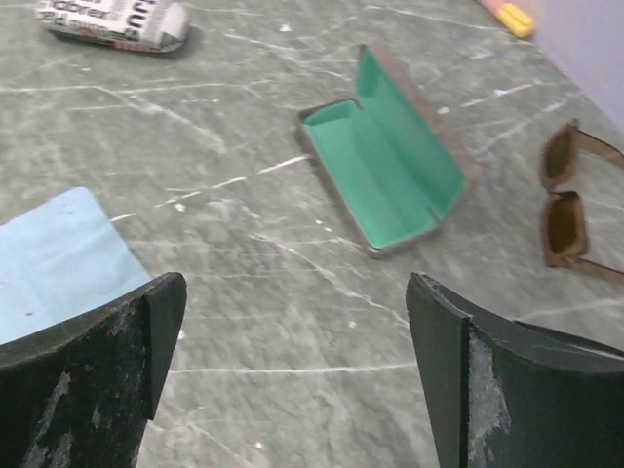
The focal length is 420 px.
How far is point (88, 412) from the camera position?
85 millimetres

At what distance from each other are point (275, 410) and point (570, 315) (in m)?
0.248

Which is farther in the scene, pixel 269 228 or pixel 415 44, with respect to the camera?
pixel 415 44

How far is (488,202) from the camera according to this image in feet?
1.282

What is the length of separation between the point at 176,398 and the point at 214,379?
0.028 meters

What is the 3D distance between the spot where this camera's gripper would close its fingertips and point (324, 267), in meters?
0.202

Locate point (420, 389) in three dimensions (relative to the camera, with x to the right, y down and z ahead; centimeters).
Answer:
(8.0, 11.4, 31.0)

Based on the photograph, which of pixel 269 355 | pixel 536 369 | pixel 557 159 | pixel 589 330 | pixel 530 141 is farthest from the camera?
pixel 530 141

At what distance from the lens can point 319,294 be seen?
13.36 inches

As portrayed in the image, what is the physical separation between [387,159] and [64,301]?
0.980ft

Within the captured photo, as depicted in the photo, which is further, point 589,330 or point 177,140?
point 177,140

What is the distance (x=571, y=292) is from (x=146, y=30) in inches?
18.62

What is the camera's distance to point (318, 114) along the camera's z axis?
41.3cm

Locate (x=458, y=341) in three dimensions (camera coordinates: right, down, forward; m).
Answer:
(0.033, 0.024, 0.095)

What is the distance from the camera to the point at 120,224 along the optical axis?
0.358 m

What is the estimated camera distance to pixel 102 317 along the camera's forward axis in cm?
9.9

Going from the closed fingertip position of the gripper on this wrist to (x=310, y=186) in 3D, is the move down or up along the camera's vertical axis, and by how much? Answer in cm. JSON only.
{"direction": "up", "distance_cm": 6.1}

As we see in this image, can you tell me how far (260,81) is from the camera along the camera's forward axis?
447mm

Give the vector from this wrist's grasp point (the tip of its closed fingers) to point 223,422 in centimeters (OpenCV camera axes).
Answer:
(-5.5, 11.2, 14.2)

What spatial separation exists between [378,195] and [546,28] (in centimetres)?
31.1

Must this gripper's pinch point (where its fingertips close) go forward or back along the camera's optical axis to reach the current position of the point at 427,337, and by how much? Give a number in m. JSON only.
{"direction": "back", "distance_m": 0.029}

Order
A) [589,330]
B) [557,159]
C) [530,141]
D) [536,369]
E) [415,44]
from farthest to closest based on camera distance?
1. [415,44]
2. [530,141]
3. [557,159]
4. [589,330]
5. [536,369]

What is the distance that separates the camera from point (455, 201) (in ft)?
1.069

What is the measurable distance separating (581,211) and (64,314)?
41.5 cm

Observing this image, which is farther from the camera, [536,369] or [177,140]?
[177,140]

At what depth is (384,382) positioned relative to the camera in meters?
0.311

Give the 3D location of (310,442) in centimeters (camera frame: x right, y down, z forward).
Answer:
(-0.1, 14.2, 28.9)
